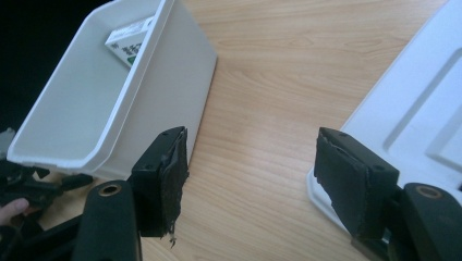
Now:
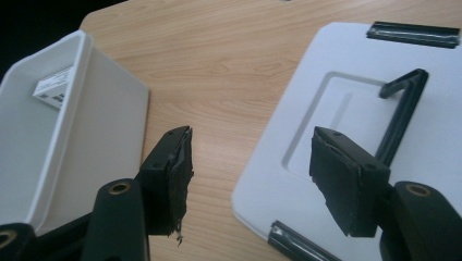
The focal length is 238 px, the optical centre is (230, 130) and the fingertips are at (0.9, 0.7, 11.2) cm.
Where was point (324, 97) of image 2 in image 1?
[447, 79]
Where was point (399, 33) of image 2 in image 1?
out of view
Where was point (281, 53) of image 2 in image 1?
[382, 29]
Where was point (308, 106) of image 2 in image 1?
[425, 86]
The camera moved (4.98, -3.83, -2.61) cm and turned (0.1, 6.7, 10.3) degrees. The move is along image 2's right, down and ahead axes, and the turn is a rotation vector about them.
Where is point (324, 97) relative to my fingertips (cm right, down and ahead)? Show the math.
Match in image 1: (447, 79)
Lens distortion: small
With the camera's turn undone = (447, 79) rotated by (-0.1, -6.7, -10.3) degrees = (390, 52)
Disparity in x = 390 - 324 = 66 px
Pixels from centre = 390 - 230 = 160 px
Depth = (focal length * move right - pixels from centre * move ahead) / disparity = (238 * 4.98 - 160 * (-2.61)) / 66 = (1185.24 - (-417.6)) / 66 = 1602.84 / 66 = 24.3 cm
Right of the camera = (x - centre x) * depth / focal length = (324 - 230) * 24.3 / 238 = 9.6 cm
Down from the camera = (y - centre y) * depth / focal length = (97 - 130) * 24.3 / 238 = -3.4 cm
From the fingertips = (right, down, depth) - fingertips = (9.6, -3.4, 24.3) - (0.9, 0.7, 11.2) = (8.7, -4.1, 13.1) cm
Would closing now pinch that exact spot? no
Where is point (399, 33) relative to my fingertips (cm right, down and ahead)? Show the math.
Match in image 1: out of view, so can't triangulate
Estimated depth: about 22.1 cm
Right of the camera: about 15.9 cm
Down from the camera: about -9.2 cm
From the fingertips = (right, down, depth) - fingertips = (15.9, -9.2, 22.1) - (0.9, 0.7, 11.2) = (15.0, -9.9, 10.9) cm
Would closing now pinch that exact spot? no
